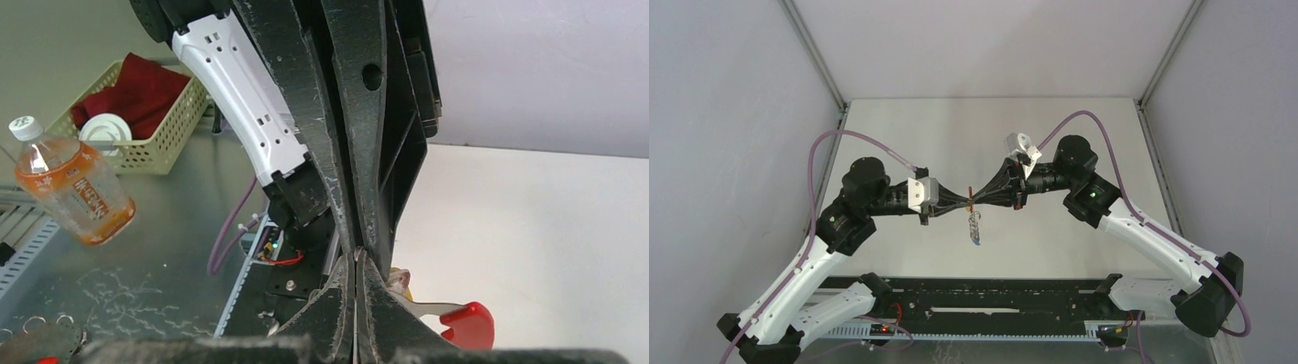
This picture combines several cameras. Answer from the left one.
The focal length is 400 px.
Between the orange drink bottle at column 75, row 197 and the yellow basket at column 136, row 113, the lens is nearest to the orange drink bottle.
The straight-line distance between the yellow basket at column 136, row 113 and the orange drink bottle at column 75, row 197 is 286 millimeters.
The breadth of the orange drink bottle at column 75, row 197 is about 100 millimeters.
